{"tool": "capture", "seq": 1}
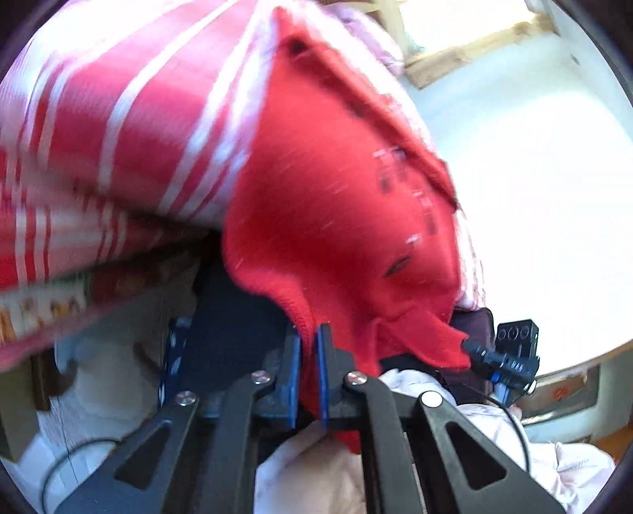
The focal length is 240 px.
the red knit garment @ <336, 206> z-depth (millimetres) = 148
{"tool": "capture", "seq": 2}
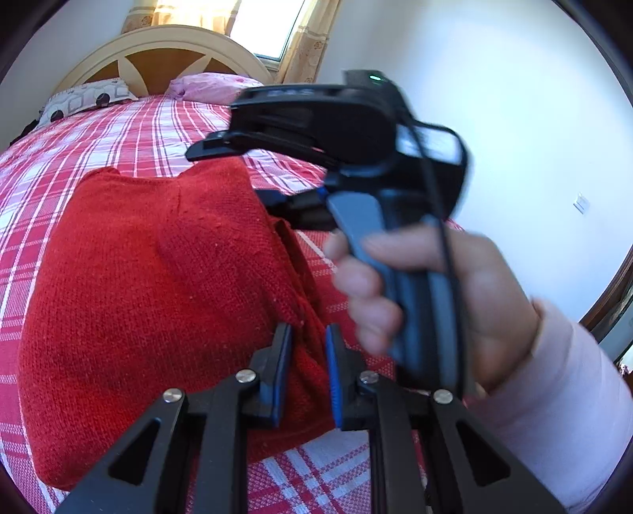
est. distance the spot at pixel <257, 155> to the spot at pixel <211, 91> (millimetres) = 907
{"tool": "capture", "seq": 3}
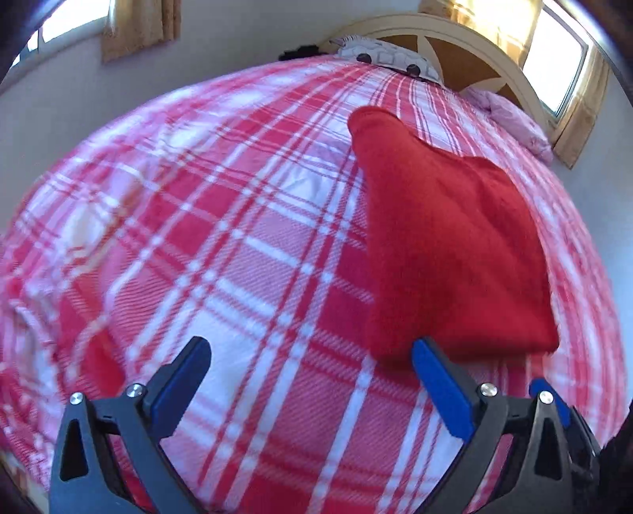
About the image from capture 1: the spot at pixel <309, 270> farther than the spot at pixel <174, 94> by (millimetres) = 80
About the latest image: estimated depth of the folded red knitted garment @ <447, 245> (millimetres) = 126
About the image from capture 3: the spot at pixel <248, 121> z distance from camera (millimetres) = 264
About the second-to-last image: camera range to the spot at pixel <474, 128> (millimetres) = 871
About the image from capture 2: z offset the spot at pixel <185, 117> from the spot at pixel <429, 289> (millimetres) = 515
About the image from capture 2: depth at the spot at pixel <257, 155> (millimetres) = 458
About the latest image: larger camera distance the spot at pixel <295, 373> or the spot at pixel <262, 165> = spot at pixel <262, 165>
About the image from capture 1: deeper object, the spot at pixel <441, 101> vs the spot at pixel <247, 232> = spot at pixel <441, 101>
